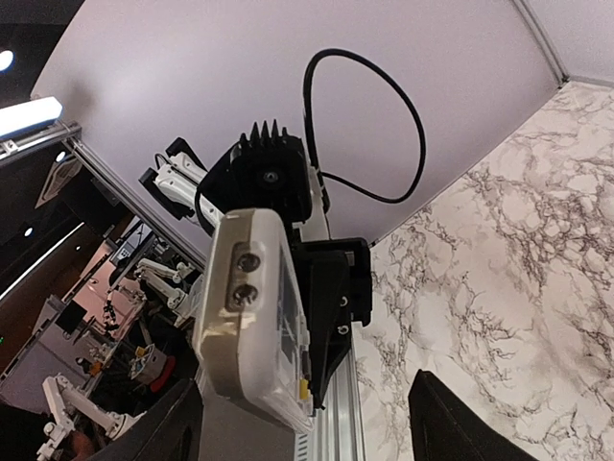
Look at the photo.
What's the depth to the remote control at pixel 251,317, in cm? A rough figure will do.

The camera is 7 centimeters from the remote control at pixel 251,317.

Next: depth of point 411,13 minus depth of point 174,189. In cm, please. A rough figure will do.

By about 15 centimeters.

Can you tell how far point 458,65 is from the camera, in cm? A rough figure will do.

Looks like 62 centimeters.

